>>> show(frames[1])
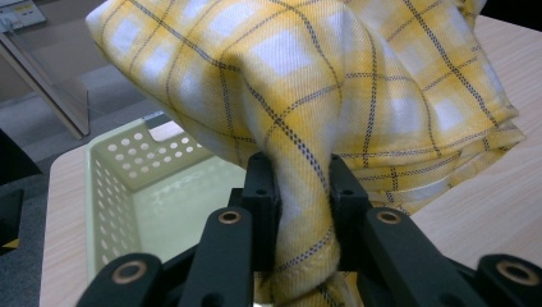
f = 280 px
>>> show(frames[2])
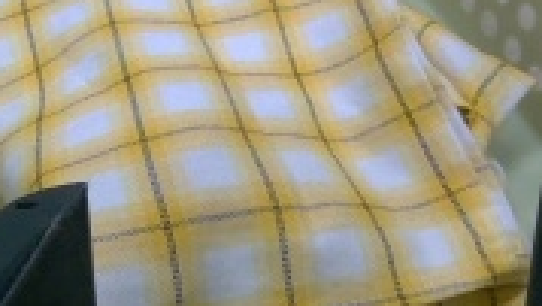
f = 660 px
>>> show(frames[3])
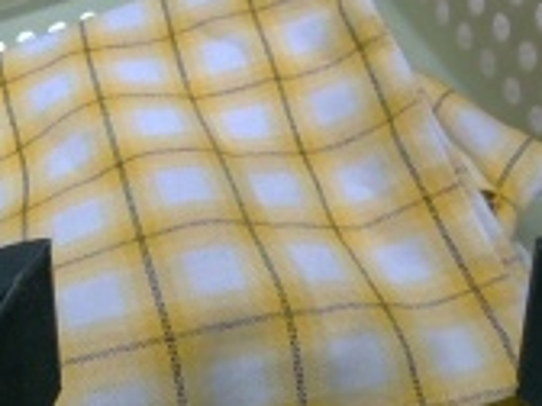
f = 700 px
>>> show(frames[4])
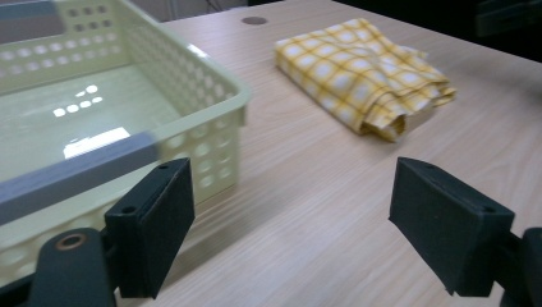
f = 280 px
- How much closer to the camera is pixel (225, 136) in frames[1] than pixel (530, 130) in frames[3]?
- 13.9 centimetres
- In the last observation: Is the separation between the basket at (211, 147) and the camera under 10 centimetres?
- no
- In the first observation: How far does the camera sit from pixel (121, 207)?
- roughly 29.9 centimetres
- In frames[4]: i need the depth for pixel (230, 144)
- roughly 18.8 centimetres
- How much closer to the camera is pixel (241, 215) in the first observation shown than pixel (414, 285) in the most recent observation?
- 9.8 centimetres
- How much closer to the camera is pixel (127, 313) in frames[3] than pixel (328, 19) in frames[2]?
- 7.8 centimetres
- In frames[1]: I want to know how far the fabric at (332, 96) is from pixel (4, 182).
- roughly 149.6 centimetres
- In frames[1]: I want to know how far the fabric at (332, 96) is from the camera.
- roughly 8.4 centimetres
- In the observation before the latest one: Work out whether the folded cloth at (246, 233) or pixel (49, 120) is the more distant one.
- pixel (49, 120)
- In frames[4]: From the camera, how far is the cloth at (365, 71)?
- roughly 28.1 centimetres
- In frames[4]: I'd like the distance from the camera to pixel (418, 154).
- roughly 25.7 centimetres
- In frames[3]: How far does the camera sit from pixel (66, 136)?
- roughly 20.8 centimetres
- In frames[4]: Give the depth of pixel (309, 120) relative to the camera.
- roughly 29.0 centimetres
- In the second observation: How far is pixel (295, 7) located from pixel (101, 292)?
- roughly 13.3 centimetres
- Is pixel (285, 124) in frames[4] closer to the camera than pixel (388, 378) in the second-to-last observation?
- no
